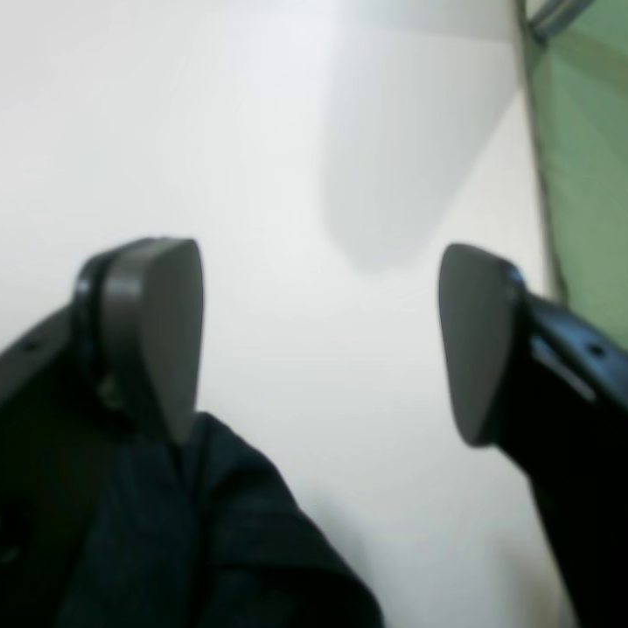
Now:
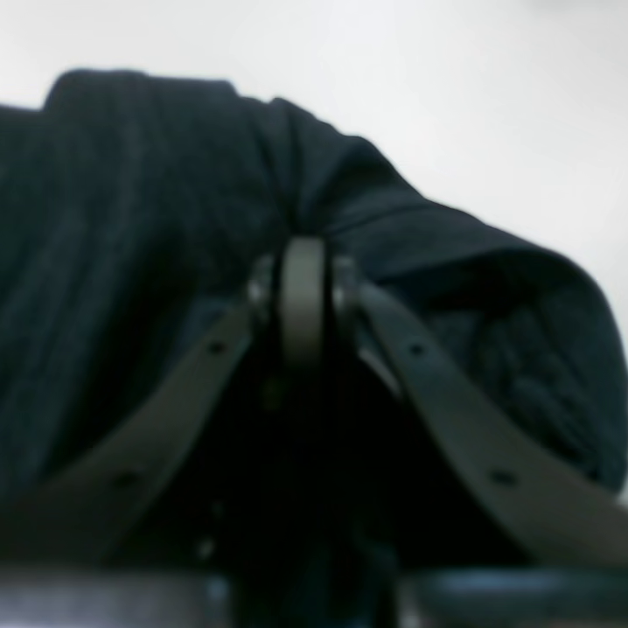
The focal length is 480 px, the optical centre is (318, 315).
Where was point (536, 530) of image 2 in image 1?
on the gripper
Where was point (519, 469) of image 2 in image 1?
on the gripper
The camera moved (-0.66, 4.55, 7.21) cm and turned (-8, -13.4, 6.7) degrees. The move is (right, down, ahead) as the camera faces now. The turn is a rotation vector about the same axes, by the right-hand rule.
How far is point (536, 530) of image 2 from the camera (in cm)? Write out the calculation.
In image 1: it moves with the camera, so can't triangulate
Estimated depth ≈ 4.8 cm
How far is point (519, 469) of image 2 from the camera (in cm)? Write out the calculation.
In image 1: it moves with the camera, so can't triangulate
Estimated depth ≈ 5.8 cm
